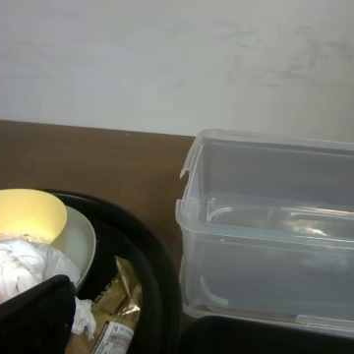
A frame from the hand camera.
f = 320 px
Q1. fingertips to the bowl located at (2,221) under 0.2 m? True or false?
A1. False.

